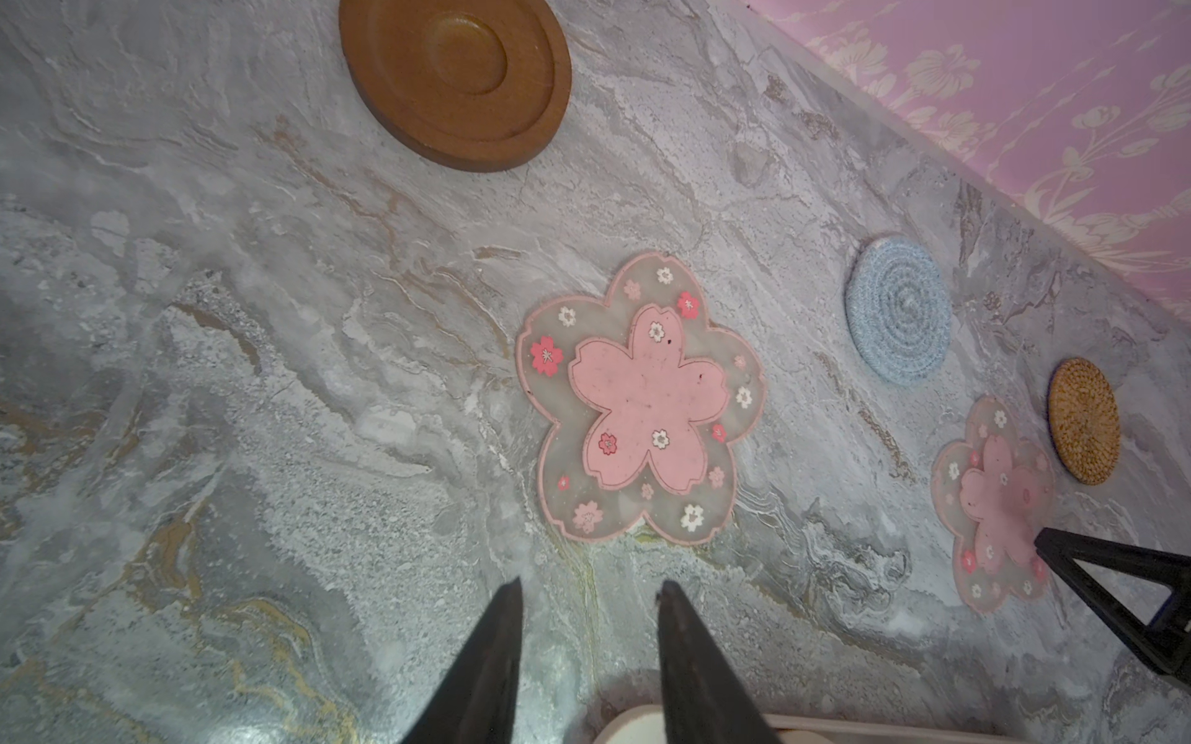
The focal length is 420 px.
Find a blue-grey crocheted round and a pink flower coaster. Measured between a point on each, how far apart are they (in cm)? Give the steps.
Blue-grey crocheted round: at (898, 309), depth ≈ 30.7 cm
Pink flower coaster: at (641, 398), depth ≈ 23.3 cm
Gap across the image ≈ 20.6 cm
Depth gap = 30.7 - 23.3 = 7.4 cm
Distance = sqrt(gap across the image^2 + depth gap^2) = sqrt(20.6^2 + 7.4^2) = 21.9 cm
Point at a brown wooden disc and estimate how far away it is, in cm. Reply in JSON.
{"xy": [454, 78], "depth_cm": 20.8}
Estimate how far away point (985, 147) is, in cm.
37.2
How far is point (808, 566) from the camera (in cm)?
26.4
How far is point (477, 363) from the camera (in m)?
0.20
